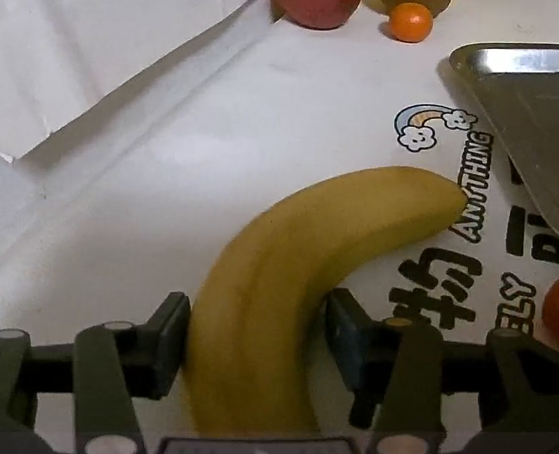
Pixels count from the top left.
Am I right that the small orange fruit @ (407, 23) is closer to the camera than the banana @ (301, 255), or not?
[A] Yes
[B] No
B

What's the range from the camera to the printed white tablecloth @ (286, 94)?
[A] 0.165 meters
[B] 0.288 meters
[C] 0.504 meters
B

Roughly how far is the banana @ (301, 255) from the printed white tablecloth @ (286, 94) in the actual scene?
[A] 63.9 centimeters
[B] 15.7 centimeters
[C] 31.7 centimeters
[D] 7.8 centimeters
B

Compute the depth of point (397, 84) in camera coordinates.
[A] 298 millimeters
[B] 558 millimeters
A

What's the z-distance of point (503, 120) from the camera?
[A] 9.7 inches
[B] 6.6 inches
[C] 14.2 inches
A

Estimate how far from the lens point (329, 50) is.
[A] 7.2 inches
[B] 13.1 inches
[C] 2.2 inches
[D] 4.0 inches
B

